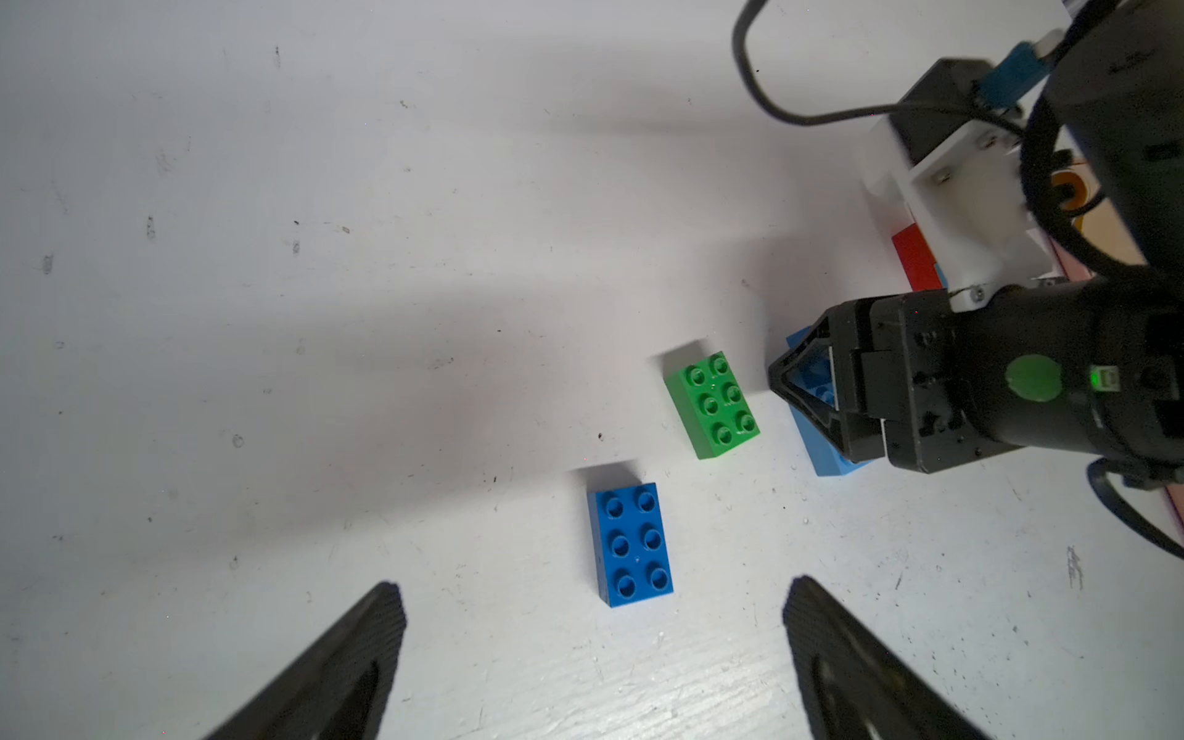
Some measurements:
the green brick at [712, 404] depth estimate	22.7 centimetres
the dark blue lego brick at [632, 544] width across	3.2 centimetres
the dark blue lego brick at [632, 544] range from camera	19.7 centimetres
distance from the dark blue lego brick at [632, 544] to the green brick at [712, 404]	8.1 centimetres
